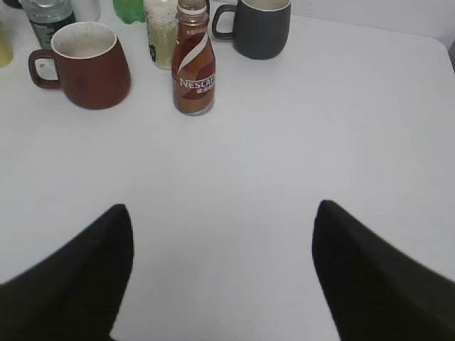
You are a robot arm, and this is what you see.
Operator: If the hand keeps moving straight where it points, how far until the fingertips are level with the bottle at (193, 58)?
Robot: 0.309 m.
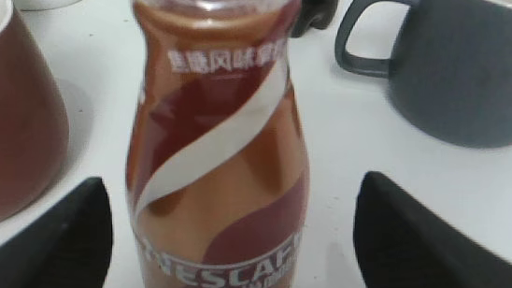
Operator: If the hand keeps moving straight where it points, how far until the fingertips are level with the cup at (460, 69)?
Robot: 0.103 m.
